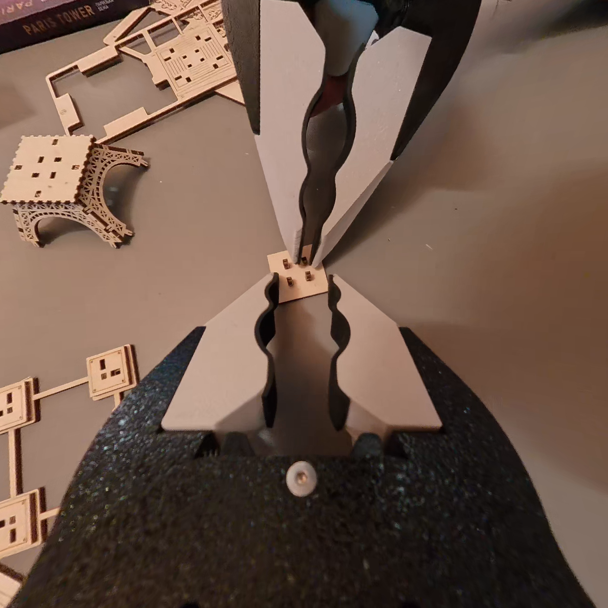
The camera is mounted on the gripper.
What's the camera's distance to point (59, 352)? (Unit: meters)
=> The camera is 0.154 m from point (59, 352).
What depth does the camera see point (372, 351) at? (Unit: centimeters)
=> It's 8.5 cm away.
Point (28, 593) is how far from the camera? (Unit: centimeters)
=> About 4.0 cm.
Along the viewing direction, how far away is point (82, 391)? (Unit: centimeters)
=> About 14.7 cm from the camera.
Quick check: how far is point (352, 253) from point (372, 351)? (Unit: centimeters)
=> I get 8.7 cm.
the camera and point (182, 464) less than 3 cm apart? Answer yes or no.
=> no
